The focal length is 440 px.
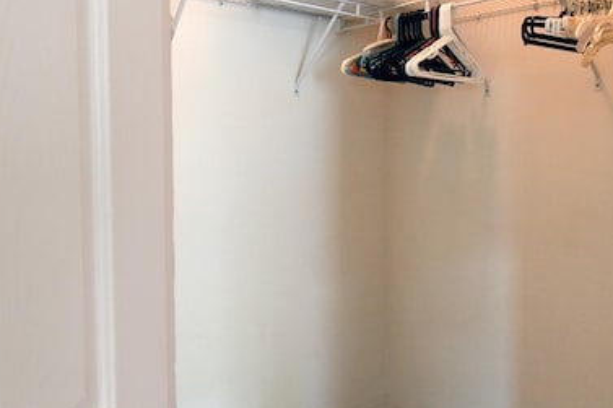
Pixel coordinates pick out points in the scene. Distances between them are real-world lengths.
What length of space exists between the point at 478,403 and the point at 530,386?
0.88 ft

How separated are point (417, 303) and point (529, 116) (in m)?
1.01

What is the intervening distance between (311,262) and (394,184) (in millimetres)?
527

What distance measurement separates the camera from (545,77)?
1418mm

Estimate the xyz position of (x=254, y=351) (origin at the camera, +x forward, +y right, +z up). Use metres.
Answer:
(1.91, -0.18, -0.57)

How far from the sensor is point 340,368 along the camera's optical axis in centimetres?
216

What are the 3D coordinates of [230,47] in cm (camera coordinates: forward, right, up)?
(165, -27, 58)

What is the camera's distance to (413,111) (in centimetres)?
192

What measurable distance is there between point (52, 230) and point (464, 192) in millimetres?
1586

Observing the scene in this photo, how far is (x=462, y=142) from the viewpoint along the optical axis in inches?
68.5

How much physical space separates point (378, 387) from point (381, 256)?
65 centimetres

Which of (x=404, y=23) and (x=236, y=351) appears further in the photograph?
(x=236, y=351)

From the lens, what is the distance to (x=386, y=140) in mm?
2080

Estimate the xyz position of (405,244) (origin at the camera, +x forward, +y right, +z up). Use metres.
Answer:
(2.08, 0.48, -0.19)

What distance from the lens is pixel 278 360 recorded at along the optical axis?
1981mm

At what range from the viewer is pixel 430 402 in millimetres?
2056

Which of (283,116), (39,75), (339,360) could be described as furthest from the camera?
(339,360)

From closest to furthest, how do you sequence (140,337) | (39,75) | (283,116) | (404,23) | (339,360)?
(39,75) → (140,337) → (404,23) → (283,116) → (339,360)

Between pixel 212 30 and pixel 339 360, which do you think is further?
pixel 339 360

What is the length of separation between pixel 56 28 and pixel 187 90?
121cm

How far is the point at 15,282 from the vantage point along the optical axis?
42 centimetres

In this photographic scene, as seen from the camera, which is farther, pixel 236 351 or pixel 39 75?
pixel 236 351

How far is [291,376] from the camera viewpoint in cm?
202
